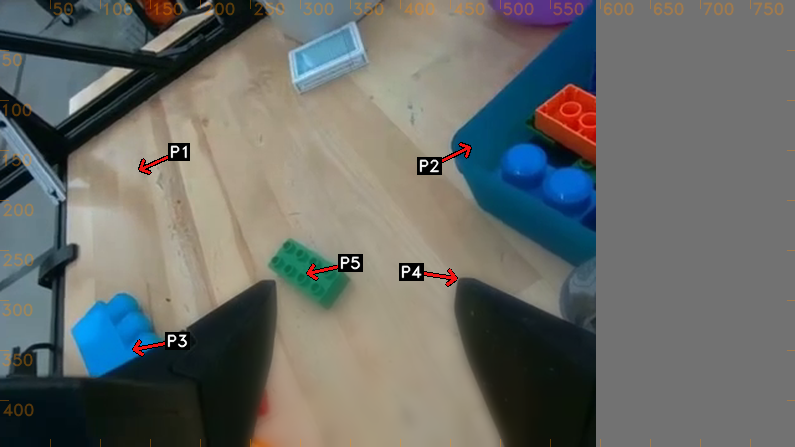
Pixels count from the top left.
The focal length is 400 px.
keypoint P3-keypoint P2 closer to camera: keypoint P2
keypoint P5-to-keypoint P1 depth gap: 228 mm
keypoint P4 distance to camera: 285 mm
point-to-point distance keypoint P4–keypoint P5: 113 mm
